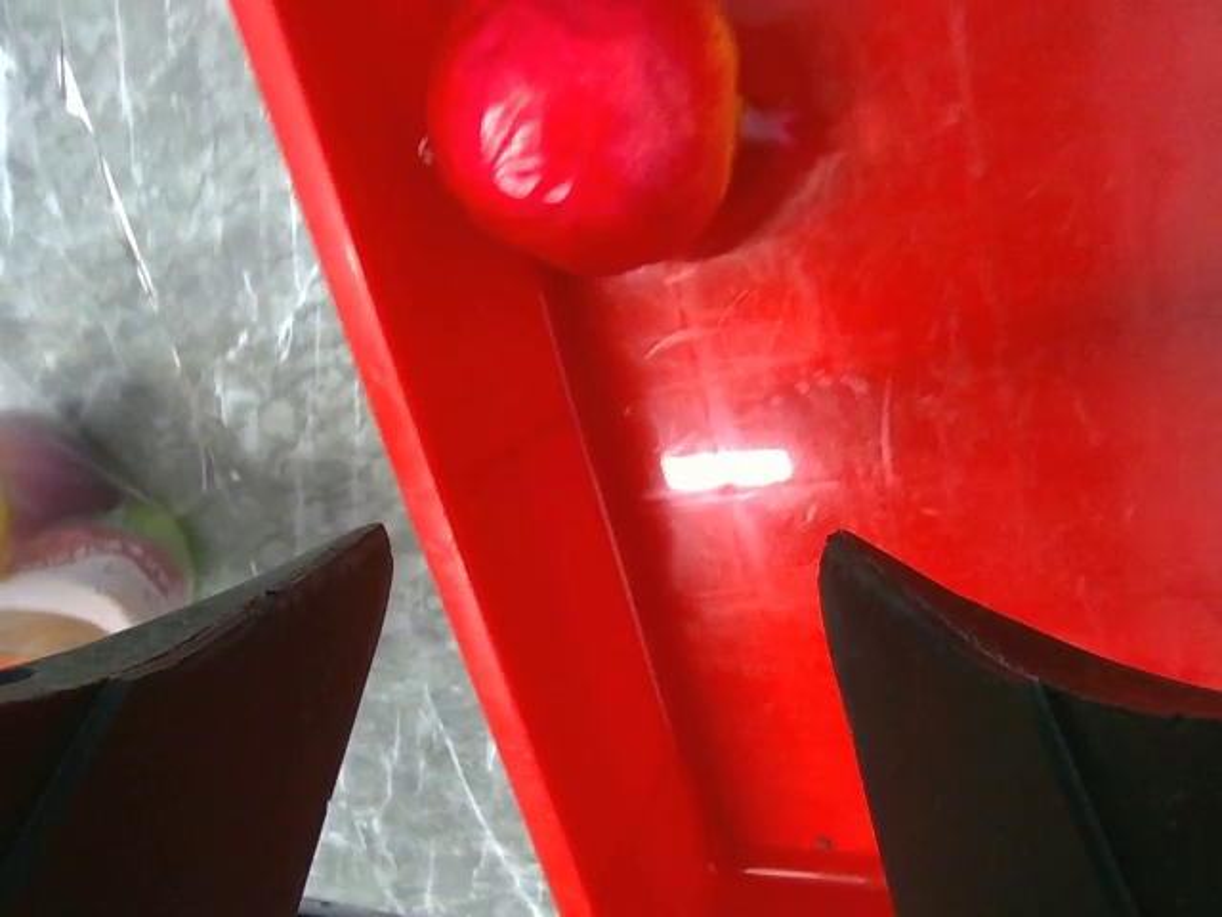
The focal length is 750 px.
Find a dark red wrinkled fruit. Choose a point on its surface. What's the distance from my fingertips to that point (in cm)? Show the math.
Where the fingertips would meet: pixel (599, 548), depth ≈ 14.9 cm
Dark red wrinkled fruit: pixel (583, 115), depth ≈ 15.3 cm
Forward = object depth - fingertip depth = 15.3 - 14.9 = 0.4 cm
Right of the fingertips ≈ -0.3 cm
Down from the fingertips ≈ -8.8 cm
Straight-line distance = sqrt(forward^2 + right^2 + down^2) = sqrt(0.4^2 + (-0.3)^2 + (-8.8)^2) = 8.8 cm
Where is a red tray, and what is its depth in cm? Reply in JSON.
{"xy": [951, 358], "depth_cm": 21.2}
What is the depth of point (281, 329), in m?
0.296
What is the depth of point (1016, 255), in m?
0.198
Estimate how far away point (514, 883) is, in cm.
36.0
